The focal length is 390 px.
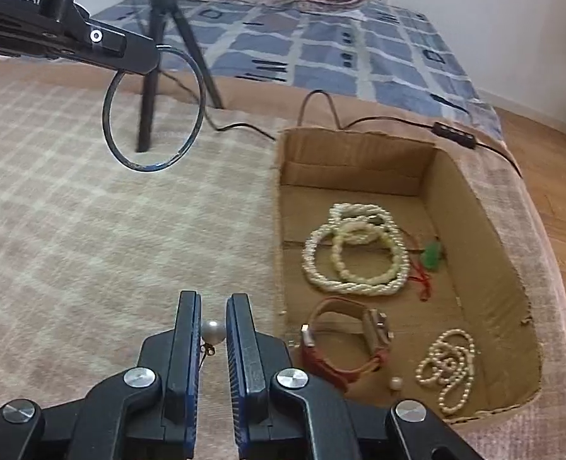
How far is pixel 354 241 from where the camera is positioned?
0.324m

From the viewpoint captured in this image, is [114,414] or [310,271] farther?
[310,271]

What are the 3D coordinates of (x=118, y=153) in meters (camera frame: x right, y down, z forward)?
(-0.174, -0.082, 0.383)

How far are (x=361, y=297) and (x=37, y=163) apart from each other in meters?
0.353

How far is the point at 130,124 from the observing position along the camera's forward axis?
0.432 m

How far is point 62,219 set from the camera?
12.15 inches

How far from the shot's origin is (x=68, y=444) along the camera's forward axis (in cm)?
5.7

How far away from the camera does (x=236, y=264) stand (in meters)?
0.304

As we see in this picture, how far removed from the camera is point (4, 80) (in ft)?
1.603

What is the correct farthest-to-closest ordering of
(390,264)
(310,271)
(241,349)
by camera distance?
(390,264), (310,271), (241,349)

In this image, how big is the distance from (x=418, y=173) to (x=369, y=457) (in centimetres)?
34.7

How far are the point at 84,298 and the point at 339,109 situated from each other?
40.6 centimetres

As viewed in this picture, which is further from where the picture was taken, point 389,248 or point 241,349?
point 389,248

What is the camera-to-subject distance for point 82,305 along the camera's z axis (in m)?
0.253

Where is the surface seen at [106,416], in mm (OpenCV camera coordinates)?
(-31, 36, 61)

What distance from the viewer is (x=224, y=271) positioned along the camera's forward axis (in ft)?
0.975

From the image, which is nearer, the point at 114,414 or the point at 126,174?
the point at 114,414

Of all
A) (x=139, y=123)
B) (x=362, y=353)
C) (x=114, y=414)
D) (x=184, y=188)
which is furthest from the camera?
(x=139, y=123)

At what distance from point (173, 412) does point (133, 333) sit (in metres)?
0.197

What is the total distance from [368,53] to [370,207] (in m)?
0.575

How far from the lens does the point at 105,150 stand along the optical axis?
0.390 meters

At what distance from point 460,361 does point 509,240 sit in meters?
0.176

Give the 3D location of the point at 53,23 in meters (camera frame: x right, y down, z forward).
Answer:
(-0.069, -0.065, 0.092)
